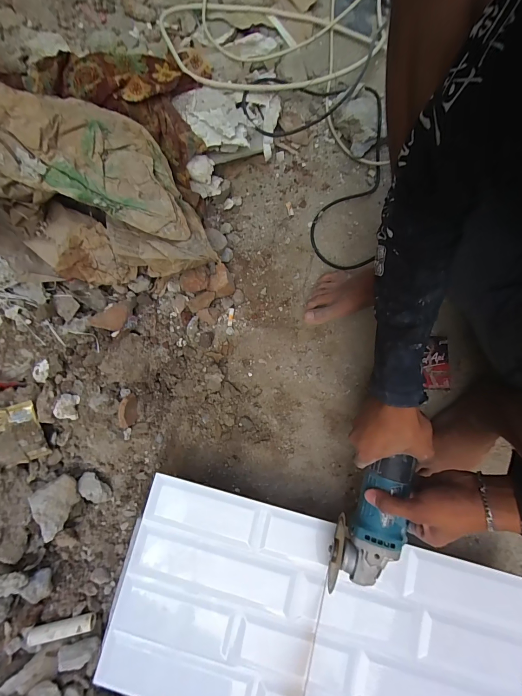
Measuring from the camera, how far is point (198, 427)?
60.0cm

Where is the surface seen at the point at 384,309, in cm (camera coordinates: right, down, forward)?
(14.9, -4.6, 37.6)

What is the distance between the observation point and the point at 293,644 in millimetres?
454

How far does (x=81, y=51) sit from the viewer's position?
627 millimetres

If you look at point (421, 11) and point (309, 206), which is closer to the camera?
point (421, 11)

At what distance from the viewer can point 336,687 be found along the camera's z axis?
1.446 feet

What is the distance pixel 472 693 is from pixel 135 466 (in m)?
0.603

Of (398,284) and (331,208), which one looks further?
(331,208)

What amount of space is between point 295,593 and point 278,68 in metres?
1.003

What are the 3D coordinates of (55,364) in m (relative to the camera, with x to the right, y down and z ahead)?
(-0.331, 0.026, 0.503)

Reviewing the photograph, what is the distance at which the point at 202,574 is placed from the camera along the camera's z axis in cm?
47.9

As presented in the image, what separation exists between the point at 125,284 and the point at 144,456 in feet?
1.029

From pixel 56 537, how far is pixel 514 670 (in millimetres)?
706

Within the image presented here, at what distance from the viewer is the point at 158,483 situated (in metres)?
0.499

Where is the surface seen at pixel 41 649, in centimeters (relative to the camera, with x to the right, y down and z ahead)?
(-33.0, 45.3, 46.8)

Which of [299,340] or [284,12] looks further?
[284,12]

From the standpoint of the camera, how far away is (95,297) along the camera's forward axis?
0.539m

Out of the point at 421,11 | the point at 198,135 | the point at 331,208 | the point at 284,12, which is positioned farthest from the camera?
the point at 284,12

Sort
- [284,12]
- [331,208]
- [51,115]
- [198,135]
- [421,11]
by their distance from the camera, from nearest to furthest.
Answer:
[421,11] → [51,115] → [198,135] → [331,208] → [284,12]

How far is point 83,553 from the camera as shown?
0.536 metres

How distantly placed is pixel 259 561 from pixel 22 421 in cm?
42.6

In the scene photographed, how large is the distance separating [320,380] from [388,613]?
36.5 cm

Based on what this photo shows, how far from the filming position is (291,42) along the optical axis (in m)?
0.713
